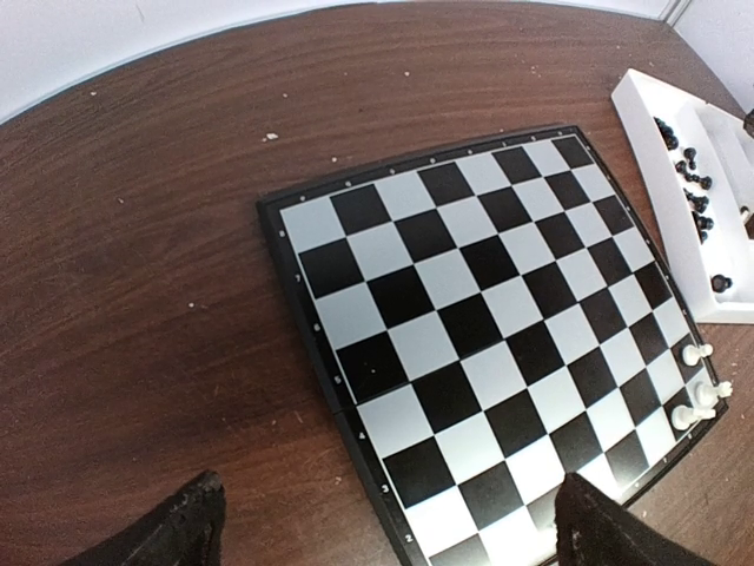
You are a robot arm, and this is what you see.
- The board located at (x=496, y=327) — how far ahead of the fingertips along the approach axis?
- 5.6 inches from the fingertips.
- How far is the white pawn located at (x=692, y=354) from my fingertips?
- 10.7 inches in a straight line.
- Moving forward 5 inches along where it's aimed, does the hand stay short of the black pawn located at (x=721, y=283)? Return a boolean.
- true
- Compared with the jaws, is the board located at (x=496, y=327) on the left or the right?
- The board located at (x=496, y=327)? right.
